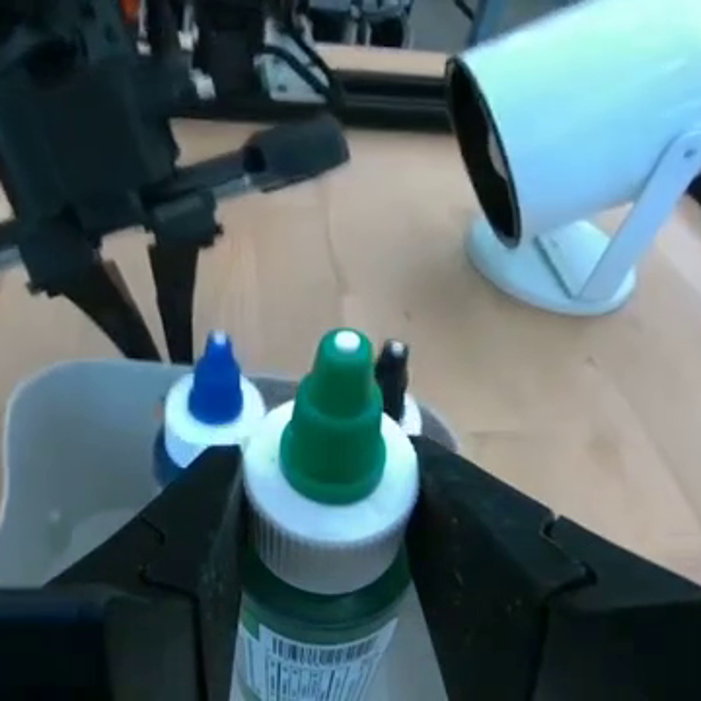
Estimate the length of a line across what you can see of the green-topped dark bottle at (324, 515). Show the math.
True size ~ 2.1 cm
Edge pixels: (251, 513), (407, 519)
Size in the image = sqrt((407 - 251)**2 + (519 - 513)**2) = 156 px
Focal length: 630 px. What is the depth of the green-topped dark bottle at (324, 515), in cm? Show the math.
Depth = focal length * true size / size in the image = 630 * 2.1 / 156 = 8.5 cm
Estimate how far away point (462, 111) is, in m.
0.365
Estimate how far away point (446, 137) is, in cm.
51.4
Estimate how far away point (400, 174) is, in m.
0.467
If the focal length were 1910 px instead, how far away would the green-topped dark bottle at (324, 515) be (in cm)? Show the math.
Depth = focal length * true size / size in the image = 1910 * 2.1 / 156 = 25.7 cm
